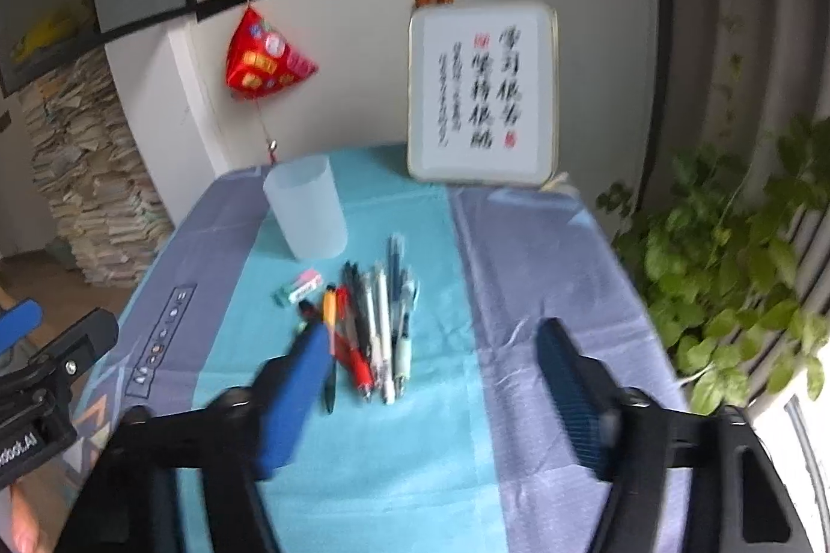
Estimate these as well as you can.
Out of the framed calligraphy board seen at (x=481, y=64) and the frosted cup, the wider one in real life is the framed calligraphy board.
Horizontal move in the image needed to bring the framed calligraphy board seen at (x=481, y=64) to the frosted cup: left.
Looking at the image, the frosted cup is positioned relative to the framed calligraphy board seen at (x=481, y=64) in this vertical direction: down.
